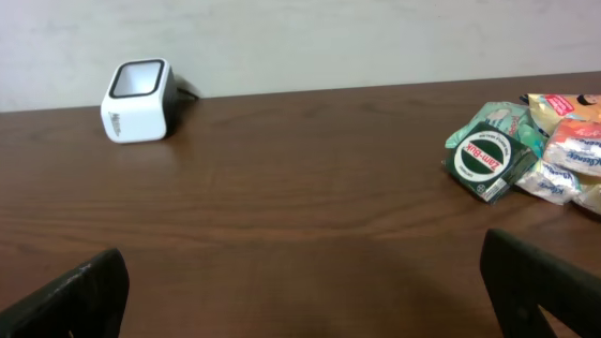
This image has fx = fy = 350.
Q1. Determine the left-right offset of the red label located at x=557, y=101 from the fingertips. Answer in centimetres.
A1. Looks like 28.6 cm right.

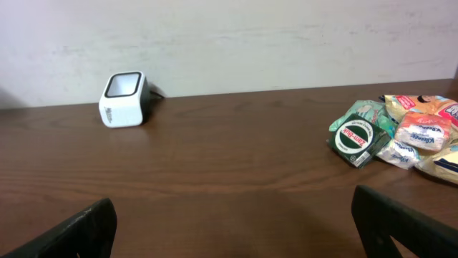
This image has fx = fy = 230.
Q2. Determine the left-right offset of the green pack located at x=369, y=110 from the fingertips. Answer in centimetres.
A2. Looks like 24.4 cm right.

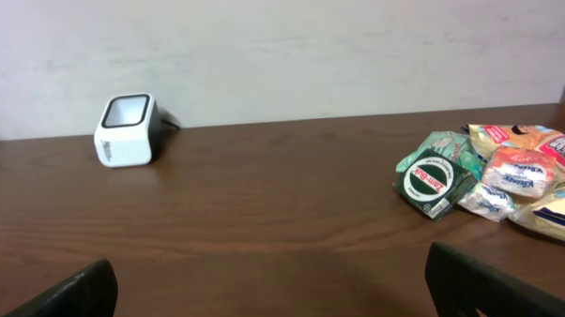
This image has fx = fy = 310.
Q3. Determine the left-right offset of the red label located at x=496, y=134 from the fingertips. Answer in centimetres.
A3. Looks like 28.5 cm right.

